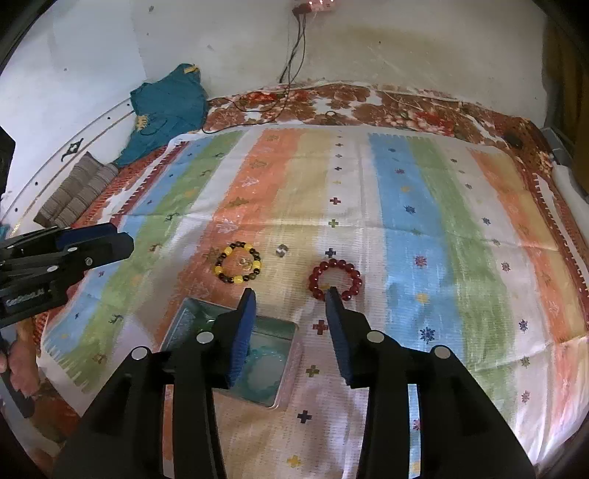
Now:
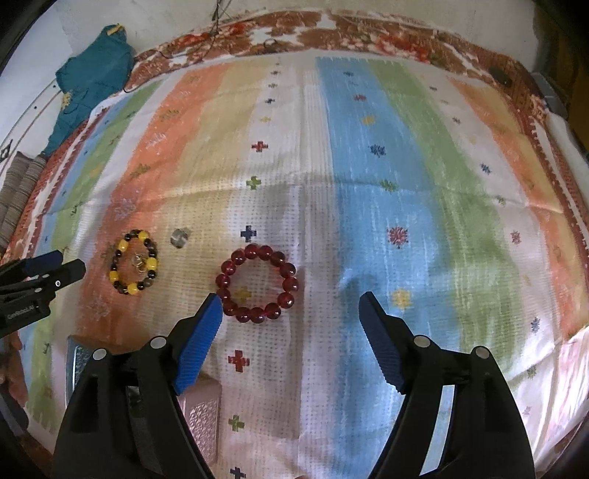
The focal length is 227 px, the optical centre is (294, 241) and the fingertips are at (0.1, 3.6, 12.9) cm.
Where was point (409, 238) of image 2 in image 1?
[427, 263]
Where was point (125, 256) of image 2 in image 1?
[229, 258]
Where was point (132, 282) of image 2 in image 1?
[238, 275]
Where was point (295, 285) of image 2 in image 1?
[360, 282]
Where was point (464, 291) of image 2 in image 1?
[464, 297]
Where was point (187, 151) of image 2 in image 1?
[280, 195]
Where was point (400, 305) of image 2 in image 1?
[421, 301]
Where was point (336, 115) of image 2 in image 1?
[384, 183]
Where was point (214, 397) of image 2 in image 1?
[298, 354]
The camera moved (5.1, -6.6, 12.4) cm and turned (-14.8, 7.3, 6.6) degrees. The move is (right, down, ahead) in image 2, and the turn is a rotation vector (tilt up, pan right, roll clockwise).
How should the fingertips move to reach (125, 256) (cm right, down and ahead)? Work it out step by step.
Match in image 1: (229, 258)
Lens distortion: too large to triangulate
Depth by eye ≈ 21.5 cm
Right of the camera ≈ -20.2 cm
Down from the camera ≈ 1.8 cm
Offset = (right, down, depth) - fingertips = (-20.2, 1.8, 21.5) - (0.1, 3.6, 12.9) = (-20.3, -1.8, 8.6) cm
Between the fingers? no
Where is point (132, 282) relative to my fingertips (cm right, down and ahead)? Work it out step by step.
Match in image 1: (238, 275)
Lens distortion: too large to triangulate
Depth by eye ≈ 20.2 cm
Right of the camera ≈ -18.0 cm
Down from the camera ≈ 4.5 cm
Offset = (right, down, depth) - fingertips = (-18.0, 4.5, 20.2) - (0.1, 3.6, 12.9) = (-18.1, 0.9, 7.3) cm
Between the fingers? no
